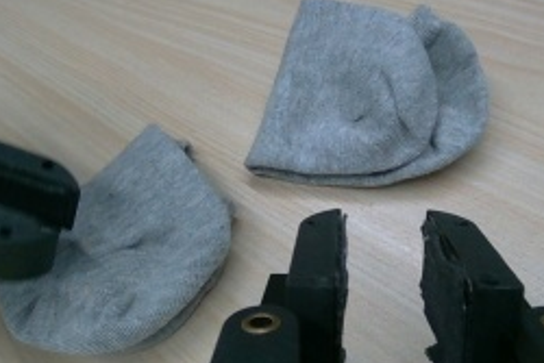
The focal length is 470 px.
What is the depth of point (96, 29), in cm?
26.7
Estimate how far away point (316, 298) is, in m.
0.074
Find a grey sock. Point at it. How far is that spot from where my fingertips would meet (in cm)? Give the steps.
Where the fingertips would meet: at (380, 246), depth ≈ 11.2 cm
Grey sock: at (127, 281), depth ≈ 15.8 cm
Forward = object depth - fingertip depth = 15.8 - 11.2 = 4.6 cm
Right of the fingertips ≈ -8.1 cm
Down from the fingertips ≈ 1.4 cm
Distance = √(forward² + right² + down²) = √(4.6² + (-8.1)² + 1.4²) = 9.4 cm
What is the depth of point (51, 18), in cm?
28.2
